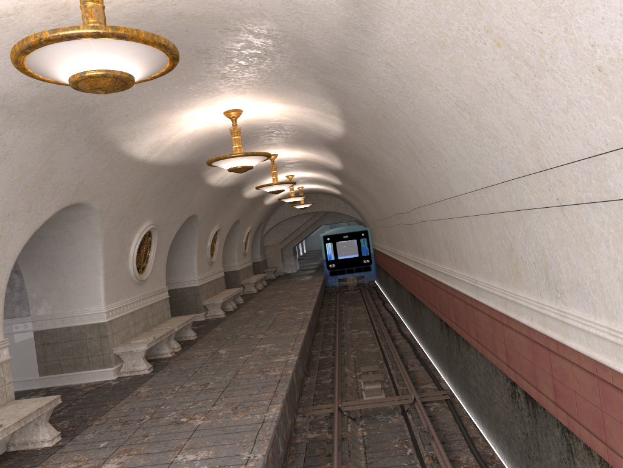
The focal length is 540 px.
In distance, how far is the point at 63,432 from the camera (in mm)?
6514

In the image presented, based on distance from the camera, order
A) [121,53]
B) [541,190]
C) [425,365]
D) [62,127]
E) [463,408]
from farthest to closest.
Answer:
[425,365] > [463,408] > [62,127] > [541,190] > [121,53]

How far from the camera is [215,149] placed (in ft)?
34.7

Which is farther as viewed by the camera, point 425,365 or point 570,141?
point 425,365

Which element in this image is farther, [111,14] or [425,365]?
[425,365]

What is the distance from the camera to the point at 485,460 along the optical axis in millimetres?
6542

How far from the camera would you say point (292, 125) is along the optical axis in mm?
9486

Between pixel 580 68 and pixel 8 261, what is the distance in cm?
635

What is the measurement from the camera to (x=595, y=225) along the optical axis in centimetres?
299

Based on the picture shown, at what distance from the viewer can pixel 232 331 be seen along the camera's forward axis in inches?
491

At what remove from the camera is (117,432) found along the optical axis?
624cm

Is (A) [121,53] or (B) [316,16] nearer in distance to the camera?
(A) [121,53]

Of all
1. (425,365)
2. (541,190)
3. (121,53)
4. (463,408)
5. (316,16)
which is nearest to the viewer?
(121,53)

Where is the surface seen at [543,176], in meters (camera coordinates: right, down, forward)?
(1.46, -0.36, 3.40)

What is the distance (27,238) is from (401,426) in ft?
19.5

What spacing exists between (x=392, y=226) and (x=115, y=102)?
913 centimetres

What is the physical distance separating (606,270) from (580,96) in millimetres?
1067

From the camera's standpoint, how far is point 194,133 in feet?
29.1

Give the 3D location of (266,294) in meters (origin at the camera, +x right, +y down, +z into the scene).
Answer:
(-1.66, 2.23, 20.04)

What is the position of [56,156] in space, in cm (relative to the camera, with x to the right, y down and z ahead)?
(-300, -91, 635)

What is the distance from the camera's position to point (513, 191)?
405 cm

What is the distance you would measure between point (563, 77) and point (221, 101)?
5.78 meters

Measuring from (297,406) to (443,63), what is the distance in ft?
23.3
